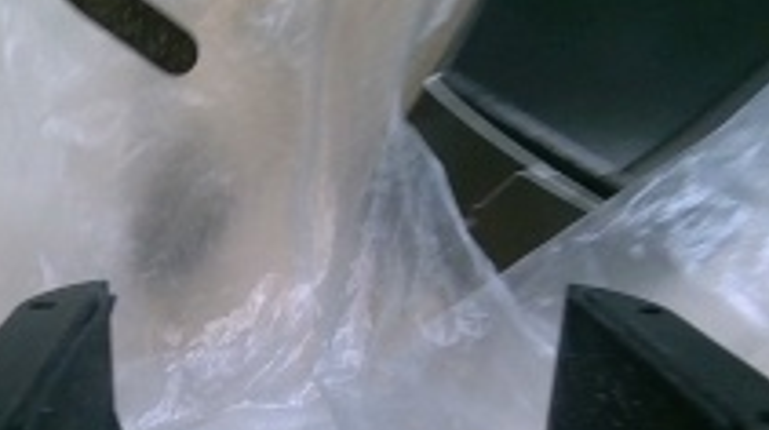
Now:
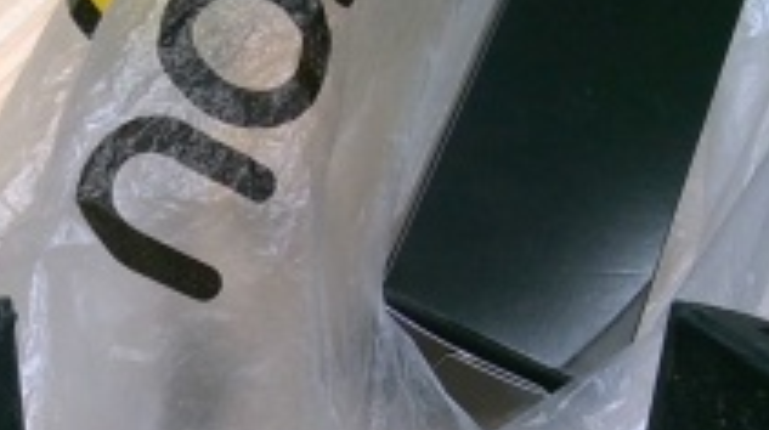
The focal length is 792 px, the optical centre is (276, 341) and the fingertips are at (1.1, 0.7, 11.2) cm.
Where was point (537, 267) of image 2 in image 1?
[624, 61]
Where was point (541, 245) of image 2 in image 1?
[630, 34]
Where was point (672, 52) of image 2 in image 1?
out of view
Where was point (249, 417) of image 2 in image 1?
[214, 236]
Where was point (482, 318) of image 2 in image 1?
[552, 117]
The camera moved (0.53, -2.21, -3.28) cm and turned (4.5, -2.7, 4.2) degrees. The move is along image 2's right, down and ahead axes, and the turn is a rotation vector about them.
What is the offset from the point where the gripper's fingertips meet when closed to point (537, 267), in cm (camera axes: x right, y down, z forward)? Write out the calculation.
Same point in image 1: (624, 61)
Lens distortion: small
Without the rotation = (624, 61) rotated by (-4.5, 2.7, -4.2) degrees = (641, 98)
Disparity in y = 98 - 267 = -169 px
Pixels from centre = 98 - 341 = -243 px
Depth = (focal length × move down - pixels from centre × move ahead) / disparity = (792 × (-2.21) - (-243) × (-3.28)) / (-169) = (-1750.32 - 797.04) / (-169) = -2547.36 / (-169) = 15.1 cm
Right of the camera = (x - centre x) × depth / focal length = (537 - 276) × 15.1 / 792 = 5.0 cm
Down from the camera = (y - centre y) × depth / focal length = (267 - 341) × 15.1 / 792 = -1.4 cm
Offset = (right, down, depth) - fingertips = (5.0, -1.4, 15.1) - (1.1, 0.7, 11.2) = (3.9, -2.1, 3.9) cm
Is that point where the fingertips would close? no
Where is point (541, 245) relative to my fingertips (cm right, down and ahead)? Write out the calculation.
Same point in image 1: (630, 34)
Lens distortion: small
Without the rotation = (630, 34) rotated by (-4.5, 2.7, -4.2) degrees = (644, 72)
Disparity in y = 72 - 245 = -173 px
Pixels from centre = 72 - 341 = -269 px
Depth = (focal length × move down - pixels from centre × move ahead) / disparity = (792 × (-2.21) - (-269) × (-3.28)) / (-173) = (-1750.32 - 882.32) / (-173) = -2632.64 / (-173) = 15.2 cm
Right of the camera = (x - centre x) × depth / focal length = (541 - 276) × 15.2 / 792 = 5.1 cm
Down from the camera = (y - centre y) × depth / focal length = (245 - 341) × 15.2 / 792 = -1.8 cm
Offset = (right, down, depth) - fingertips = (5.1, -1.8, 15.2) - (1.1, 0.7, 11.2) = (4.0, -2.5, 4.0) cm
Is that point where the fingertips would close? no
